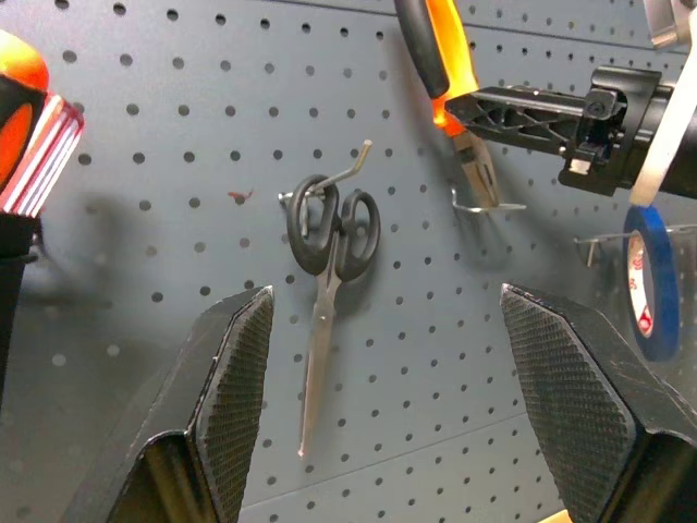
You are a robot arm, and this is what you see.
In this picture, how far from the camera is pixel (642, 343), in millimetres? Answer: 336
How far does pixel (586, 207) lie from the point of view of this shot, in millimetres? Answer: 355
I'm wondering how far pixel (498, 241) is from pixel (545, 452). In millimetres, please. Answer: 253
I need to know which of pixel (545, 452) and pixel (498, 241) is farther from the camera. Answer: pixel (498, 241)
the depth at pixel (526, 253), in millimetres? Answer: 334
closer one? pixel (527, 233) / pixel (284, 292) Answer: pixel (284, 292)
From pixel (642, 343), how far is pixel (586, 207), in millimetres? Answer: 117
